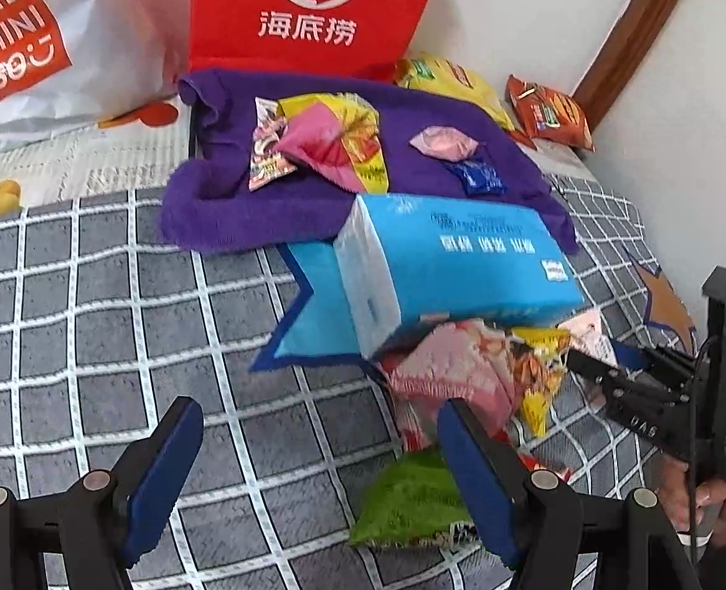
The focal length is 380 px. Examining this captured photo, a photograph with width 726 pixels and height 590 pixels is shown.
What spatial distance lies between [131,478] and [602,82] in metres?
0.829

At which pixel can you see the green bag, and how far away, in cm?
(409, 499), 15.6 cm

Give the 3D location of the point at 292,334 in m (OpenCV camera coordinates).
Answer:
(-0.041, 0.023, 0.219)

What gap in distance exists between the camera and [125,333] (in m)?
0.185

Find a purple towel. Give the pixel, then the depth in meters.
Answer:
(228, 207), 0.211 meters

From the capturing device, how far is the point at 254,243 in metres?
0.230

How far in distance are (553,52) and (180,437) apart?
73.4cm

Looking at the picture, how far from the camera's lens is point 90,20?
0.596ft

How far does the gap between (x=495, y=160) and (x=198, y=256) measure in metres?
0.328

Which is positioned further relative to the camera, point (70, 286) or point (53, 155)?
point (53, 155)

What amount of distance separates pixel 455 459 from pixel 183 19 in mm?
456

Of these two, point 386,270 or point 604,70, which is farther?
point 604,70

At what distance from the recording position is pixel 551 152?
52.5 cm

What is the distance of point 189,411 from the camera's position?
3.66 inches

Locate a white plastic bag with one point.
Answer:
(23, 14)

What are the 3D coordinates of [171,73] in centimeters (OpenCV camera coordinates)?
(-19.1, -23.4, 31.3)

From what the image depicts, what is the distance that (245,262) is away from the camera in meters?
0.234

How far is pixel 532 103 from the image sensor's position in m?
0.517

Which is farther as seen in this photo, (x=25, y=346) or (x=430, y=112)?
(x=430, y=112)

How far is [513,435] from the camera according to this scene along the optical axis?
0.225m
